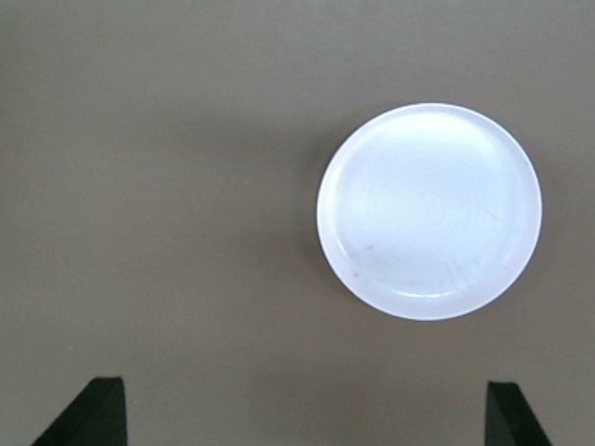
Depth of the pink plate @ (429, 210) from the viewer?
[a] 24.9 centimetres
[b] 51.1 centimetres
b
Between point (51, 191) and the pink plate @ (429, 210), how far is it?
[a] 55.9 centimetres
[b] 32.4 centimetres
b
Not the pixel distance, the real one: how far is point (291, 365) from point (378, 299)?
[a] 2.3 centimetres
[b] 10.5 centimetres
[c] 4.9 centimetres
b
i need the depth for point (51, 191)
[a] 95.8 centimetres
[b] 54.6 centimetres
b
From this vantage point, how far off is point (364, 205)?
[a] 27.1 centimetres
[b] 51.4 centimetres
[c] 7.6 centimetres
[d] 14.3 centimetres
b
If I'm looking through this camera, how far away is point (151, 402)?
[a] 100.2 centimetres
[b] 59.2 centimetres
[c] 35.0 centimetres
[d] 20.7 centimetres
b
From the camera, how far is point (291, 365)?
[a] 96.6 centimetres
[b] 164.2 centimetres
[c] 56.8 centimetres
c
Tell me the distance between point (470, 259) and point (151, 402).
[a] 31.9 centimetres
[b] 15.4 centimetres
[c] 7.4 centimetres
a
